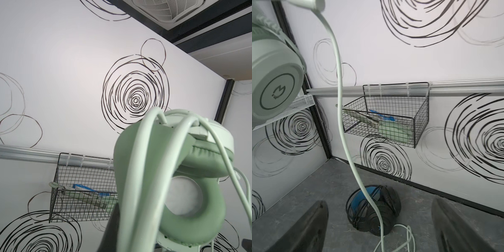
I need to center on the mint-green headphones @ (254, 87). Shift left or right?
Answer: Left.
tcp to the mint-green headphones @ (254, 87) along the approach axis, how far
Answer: 84 mm.
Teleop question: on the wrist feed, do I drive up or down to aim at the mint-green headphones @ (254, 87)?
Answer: Up.
